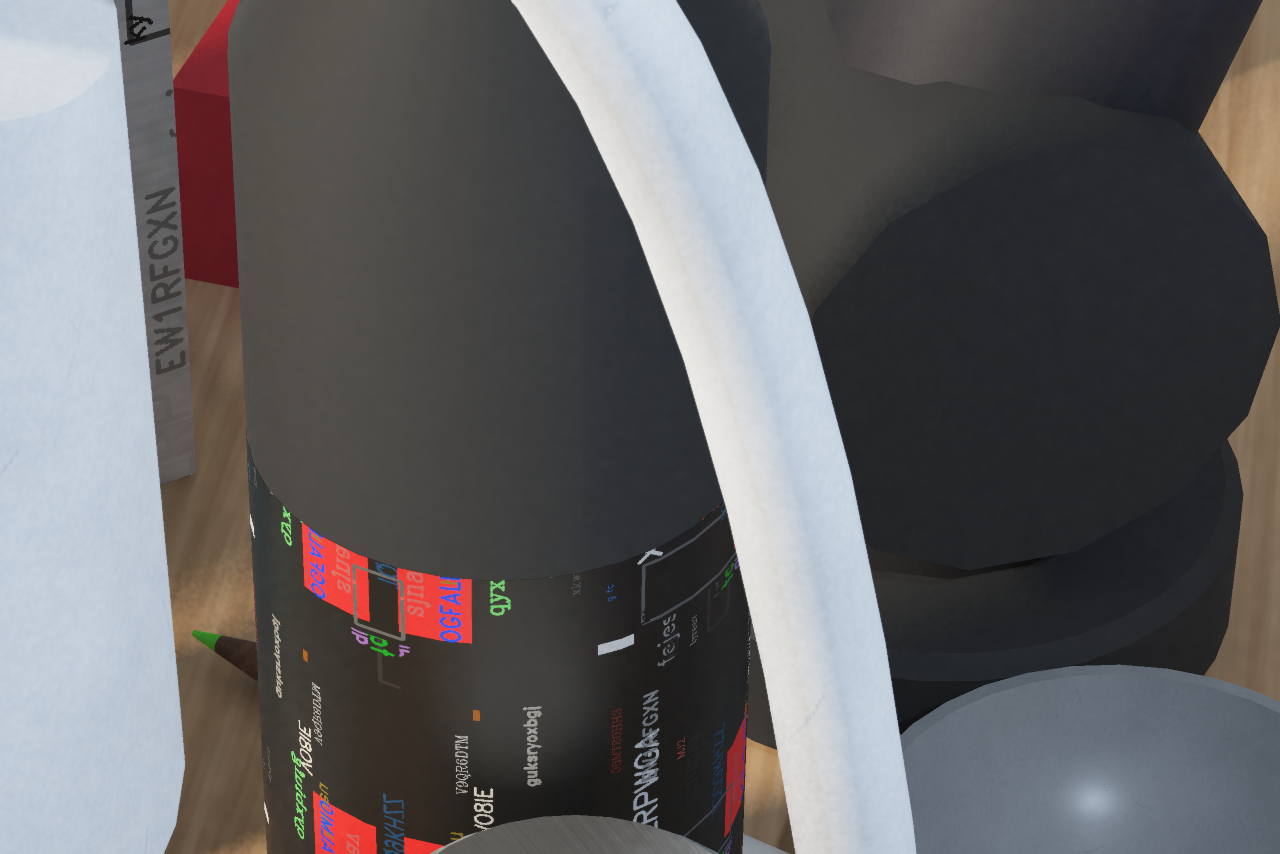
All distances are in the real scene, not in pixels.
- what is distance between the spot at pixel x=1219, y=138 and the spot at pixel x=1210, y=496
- 18.9 cm.
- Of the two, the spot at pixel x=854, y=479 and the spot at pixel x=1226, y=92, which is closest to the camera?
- The spot at pixel x=854, y=479.
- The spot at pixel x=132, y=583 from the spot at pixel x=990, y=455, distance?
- 47.5 cm.
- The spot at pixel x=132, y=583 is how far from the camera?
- 45.1 cm.
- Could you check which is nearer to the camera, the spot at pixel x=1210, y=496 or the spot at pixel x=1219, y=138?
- The spot at pixel x=1210, y=496.
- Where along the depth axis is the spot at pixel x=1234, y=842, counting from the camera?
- 92.6 cm.
